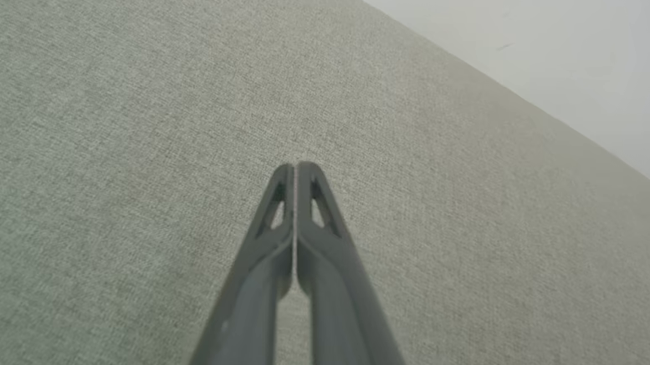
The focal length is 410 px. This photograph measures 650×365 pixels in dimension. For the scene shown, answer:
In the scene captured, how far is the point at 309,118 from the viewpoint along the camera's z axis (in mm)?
232

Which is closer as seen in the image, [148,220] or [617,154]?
[148,220]

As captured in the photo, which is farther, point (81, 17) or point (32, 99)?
point (81, 17)

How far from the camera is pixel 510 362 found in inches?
8.18

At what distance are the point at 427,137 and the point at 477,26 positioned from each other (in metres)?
0.400

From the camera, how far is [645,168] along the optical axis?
716mm

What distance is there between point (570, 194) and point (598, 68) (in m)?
0.391

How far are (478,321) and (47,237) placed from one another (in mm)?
196

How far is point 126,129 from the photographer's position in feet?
0.565

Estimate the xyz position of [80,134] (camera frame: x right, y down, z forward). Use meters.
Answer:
(-0.102, -0.020, 0.161)

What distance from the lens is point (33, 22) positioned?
181 mm

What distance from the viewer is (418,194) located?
241 mm

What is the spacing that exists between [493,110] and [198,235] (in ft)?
0.987

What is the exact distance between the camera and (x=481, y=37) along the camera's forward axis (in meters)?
0.606

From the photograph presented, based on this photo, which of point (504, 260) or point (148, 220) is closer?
point (148, 220)

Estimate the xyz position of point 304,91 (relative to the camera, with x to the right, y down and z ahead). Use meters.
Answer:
(-0.012, -0.055, 0.243)

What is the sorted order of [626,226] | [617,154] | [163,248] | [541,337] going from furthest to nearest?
[617,154]
[626,226]
[541,337]
[163,248]

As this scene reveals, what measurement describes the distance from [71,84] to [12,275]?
8.9cm

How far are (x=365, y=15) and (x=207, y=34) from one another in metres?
0.186

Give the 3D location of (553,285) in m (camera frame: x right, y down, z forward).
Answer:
(0.136, 0.061, 0.254)

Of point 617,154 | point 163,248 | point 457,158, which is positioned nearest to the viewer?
point 163,248

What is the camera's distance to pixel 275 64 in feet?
0.809

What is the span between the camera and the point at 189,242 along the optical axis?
0.525 ft
